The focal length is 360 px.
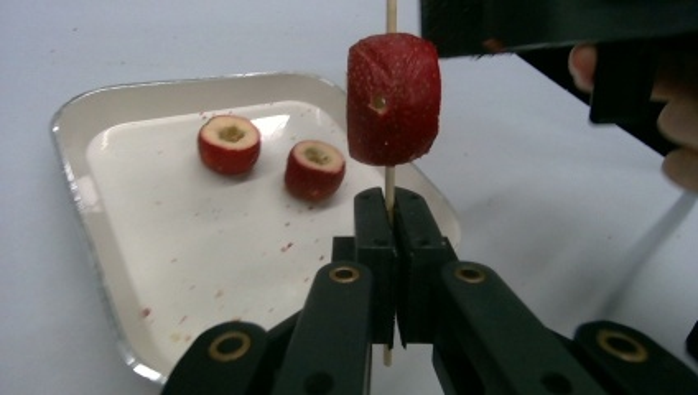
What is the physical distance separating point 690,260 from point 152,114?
36.6 cm

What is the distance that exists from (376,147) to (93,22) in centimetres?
24.9

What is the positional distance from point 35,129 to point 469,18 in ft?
0.630

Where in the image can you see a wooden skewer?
[389,185]

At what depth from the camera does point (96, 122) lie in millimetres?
166

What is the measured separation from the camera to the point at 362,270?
0.070 metres

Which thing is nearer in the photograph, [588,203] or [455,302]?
[455,302]

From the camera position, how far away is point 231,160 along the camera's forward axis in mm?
164

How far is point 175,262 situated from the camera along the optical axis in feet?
0.453

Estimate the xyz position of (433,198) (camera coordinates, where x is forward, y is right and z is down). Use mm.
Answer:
(189, 46, 1)

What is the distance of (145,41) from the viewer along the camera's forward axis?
0.761 feet

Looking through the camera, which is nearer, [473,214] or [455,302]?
[455,302]

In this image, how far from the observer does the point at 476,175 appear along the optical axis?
0.246 m

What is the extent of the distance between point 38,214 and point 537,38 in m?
0.175

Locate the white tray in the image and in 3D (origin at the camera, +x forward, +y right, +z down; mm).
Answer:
[124, 107], at (174, -110, -44)

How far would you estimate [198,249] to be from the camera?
14.4 cm

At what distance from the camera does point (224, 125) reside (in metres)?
0.171

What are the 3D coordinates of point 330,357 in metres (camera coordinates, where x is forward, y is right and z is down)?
(0.050, -0.002, 0.023)

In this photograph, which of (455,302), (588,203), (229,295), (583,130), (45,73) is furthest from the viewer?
(583,130)
